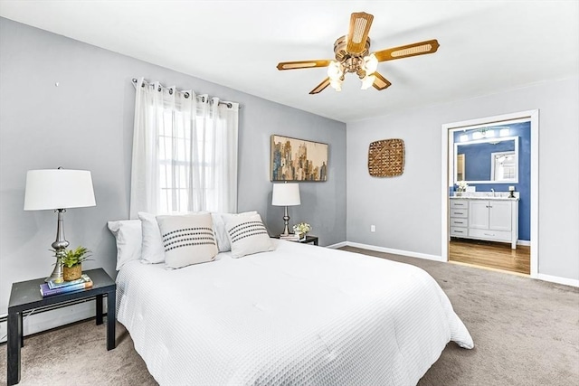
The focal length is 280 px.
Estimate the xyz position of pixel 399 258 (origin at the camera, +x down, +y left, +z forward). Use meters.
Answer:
(1.03, -1.75, 4.46)

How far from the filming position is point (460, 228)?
19.3ft

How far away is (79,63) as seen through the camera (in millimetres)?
2391

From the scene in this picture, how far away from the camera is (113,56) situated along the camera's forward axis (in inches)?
101

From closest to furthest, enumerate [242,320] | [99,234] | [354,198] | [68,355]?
[242,320], [68,355], [99,234], [354,198]

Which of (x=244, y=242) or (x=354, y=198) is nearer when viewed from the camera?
(x=244, y=242)

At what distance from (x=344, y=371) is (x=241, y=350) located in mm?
455

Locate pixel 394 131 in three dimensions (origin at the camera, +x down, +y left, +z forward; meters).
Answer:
(-1.04, -1.78, 4.73)

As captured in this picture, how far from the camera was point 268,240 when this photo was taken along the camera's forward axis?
271 cm

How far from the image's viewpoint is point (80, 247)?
2.27 m

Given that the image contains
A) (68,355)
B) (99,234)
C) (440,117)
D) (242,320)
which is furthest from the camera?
(440,117)

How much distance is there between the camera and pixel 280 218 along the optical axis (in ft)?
13.6

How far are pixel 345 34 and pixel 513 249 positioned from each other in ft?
16.9

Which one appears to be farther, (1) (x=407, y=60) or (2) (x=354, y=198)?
(2) (x=354, y=198)

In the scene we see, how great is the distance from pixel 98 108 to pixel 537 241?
198 inches

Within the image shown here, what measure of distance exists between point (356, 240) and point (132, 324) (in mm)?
4122

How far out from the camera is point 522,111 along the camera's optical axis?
353 cm

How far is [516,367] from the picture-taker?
70.8 inches

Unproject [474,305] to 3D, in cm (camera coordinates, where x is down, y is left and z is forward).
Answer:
(109, -180, 273)

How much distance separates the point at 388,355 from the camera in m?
1.38

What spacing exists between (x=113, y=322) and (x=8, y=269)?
3.05 feet

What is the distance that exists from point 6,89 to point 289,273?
8.13ft

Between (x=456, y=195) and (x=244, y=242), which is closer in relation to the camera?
(x=244, y=242)
